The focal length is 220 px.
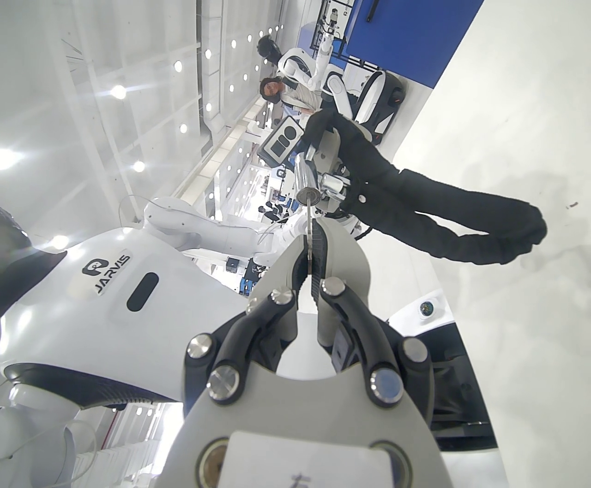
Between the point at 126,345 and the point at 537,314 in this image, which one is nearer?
the point at 537,314

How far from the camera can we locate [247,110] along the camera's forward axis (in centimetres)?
591.5

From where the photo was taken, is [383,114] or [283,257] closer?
[283,257]

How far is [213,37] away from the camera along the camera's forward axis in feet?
13.825

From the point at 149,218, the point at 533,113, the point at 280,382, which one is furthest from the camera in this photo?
the point at 149,218

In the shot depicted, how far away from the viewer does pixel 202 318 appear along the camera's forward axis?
41.1 centimetres

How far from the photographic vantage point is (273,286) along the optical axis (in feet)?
0.300

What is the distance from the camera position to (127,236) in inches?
15.80

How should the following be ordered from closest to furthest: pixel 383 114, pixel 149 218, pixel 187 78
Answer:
pixel 149 218, pixel 383 114, pixel 187 78

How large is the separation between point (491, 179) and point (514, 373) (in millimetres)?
272

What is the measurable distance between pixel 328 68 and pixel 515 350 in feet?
8.052

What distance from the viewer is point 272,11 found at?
5038 mm

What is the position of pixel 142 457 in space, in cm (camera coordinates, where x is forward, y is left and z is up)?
(379.7, 309.4, -435.9)

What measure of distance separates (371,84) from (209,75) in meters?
4.092

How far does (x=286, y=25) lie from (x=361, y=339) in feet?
23.632

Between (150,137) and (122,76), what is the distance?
100.3 cm

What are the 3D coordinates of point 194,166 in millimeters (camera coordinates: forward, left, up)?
(4925, 2395, 1540)

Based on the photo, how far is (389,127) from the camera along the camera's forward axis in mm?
2232

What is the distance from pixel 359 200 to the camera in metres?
0.196

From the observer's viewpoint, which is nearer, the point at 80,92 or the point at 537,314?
the point at 537,314

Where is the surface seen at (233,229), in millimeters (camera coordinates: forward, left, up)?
(576, 172, 13)

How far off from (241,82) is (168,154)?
286.9cm

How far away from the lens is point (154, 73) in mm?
3422
